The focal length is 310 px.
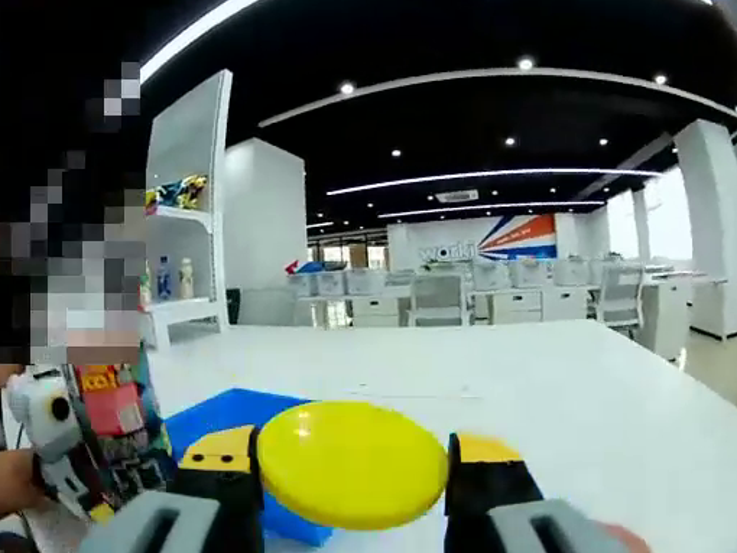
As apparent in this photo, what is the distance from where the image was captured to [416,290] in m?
2.449

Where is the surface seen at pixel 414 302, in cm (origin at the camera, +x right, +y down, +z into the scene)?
(37.1, 21.0, 246.4)

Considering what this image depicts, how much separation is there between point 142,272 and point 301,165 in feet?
10.342

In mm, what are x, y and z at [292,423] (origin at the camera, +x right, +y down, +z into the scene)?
(-26, 52, 96)

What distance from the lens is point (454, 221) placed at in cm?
577.9

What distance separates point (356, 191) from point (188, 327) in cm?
449.9

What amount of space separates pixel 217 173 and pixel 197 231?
0.914 ft

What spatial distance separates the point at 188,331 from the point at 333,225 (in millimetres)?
4516

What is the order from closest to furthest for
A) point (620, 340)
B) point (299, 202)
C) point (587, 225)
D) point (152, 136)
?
point (620, 340) < point (152, 136) < point (299, 202) < point (587, 225)

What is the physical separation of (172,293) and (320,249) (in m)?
4.470

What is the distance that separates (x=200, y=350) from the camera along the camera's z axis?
89.9 cm

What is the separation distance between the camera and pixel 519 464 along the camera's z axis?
71 mm

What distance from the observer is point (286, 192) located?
3.395m

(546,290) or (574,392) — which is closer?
(574,392)

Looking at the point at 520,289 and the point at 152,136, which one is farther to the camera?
the point at 520,289

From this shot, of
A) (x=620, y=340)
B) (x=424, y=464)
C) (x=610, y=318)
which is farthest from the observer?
(x=610, y=318)

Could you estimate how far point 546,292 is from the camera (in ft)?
6.810

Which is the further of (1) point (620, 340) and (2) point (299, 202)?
(2) point (299, 202)

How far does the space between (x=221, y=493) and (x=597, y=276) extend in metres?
2.674

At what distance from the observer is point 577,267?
203.4 centimetres

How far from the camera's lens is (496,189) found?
560.1 centimetres

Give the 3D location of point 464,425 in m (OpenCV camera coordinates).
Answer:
(0.140, 0.213, 0.388)

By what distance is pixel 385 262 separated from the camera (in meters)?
5.602
